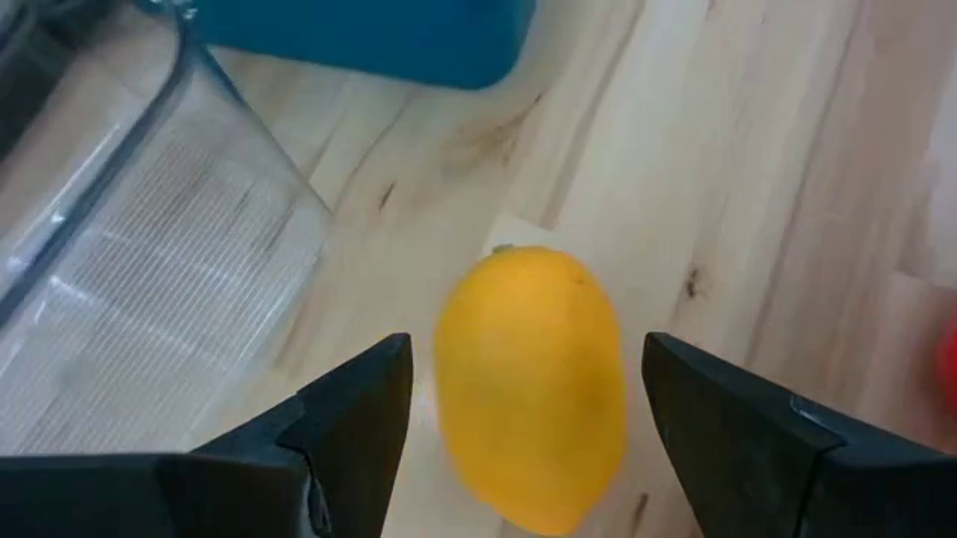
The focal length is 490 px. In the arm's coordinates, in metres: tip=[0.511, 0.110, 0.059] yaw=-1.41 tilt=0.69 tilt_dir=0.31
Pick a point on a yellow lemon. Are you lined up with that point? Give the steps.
Yellow lemon: at (530, 381)
Where the gripper would land if it went straight down: (528, 362)
Error right in the picture ≈ -0.001 m
Error up in the picture ≈ -0.004 m
Picture right, in the arm's axes = (cos(yaw), sin(yaw)) = (cos(-1.41), sin(-1.41)) = (0.160, -0.987)
Picture up, in the arm's axes = (-sin(yaw), cos(yaw)) = (0.987, 0.160)
Move = error right · picture right + error up · picture up = -0.001 · (0.160, -0.987) + (-0.004) · (0.987, 0.160) = (-0.004, 0.000) m
Target = tip + move = (0.511, 0.110) + (-0.004, 0.000) = (0.507, 0.110) m
Length of the move = √((-0.004)² + 0.000²) = 0.004 m
Lined up (within 0.02 m)? 0.004 < 0.02, so yes
